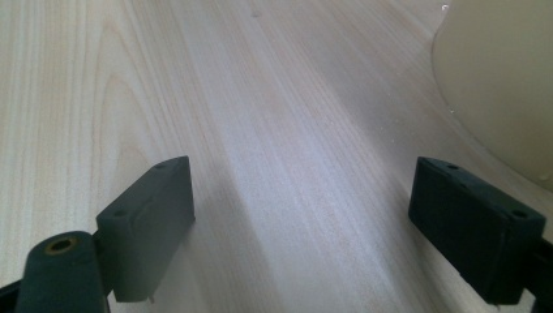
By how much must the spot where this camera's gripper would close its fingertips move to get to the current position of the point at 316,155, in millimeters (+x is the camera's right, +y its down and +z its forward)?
(8, -7, 4)

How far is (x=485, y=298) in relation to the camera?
0.064 metres

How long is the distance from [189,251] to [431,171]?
0.081 metres

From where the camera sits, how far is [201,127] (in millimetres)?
123

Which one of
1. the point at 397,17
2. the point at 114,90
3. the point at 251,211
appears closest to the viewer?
the point at 251,211

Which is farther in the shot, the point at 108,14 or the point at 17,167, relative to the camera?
the point at 108,14

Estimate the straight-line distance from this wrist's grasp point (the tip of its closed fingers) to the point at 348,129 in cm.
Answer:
3.1

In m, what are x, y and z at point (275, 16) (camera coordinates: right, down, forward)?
(0.000, -0.079, 0.160)

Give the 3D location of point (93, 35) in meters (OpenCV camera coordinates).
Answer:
(-0.099, -0.065, 0.153)

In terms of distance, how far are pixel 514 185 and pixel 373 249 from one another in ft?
0.208

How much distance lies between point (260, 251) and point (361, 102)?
80 millimetres

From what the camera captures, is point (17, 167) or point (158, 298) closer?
point (158, 298)

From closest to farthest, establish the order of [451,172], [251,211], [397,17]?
[451,172]
[251,211]
[397,17]

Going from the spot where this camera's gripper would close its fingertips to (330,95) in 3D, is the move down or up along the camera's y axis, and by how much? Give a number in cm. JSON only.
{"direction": "up", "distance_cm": 3.5}

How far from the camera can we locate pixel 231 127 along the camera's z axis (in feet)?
0.405

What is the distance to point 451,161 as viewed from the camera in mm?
115

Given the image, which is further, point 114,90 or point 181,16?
point 181,16

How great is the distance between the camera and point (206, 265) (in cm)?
9.6

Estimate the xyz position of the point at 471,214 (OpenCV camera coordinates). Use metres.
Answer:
(0.046, 0.014, 0.067)

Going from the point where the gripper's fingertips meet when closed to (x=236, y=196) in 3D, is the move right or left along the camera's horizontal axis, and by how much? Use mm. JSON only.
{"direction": "left", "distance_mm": 24}

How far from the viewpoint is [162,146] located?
0.388ft

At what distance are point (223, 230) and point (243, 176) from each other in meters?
0.022

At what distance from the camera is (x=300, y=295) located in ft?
0.298

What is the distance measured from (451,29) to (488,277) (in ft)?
0.353

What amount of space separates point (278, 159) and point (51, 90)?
0.374 ft

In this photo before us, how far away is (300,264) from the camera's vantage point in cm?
9.6

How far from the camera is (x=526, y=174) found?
11.0cm
